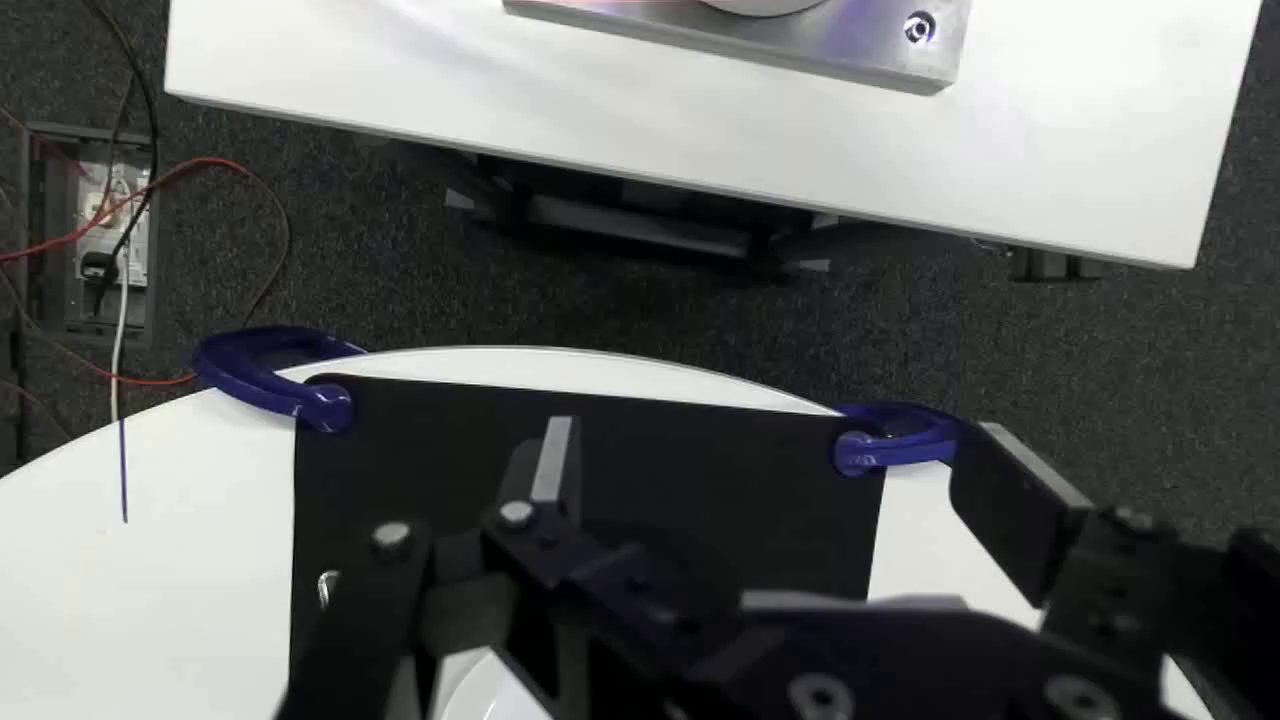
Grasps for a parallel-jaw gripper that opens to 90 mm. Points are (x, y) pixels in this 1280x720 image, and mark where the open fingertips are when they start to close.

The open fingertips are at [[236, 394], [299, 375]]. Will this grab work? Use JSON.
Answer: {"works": false, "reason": "too_narrow"}

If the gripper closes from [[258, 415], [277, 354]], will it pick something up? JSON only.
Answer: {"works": true}

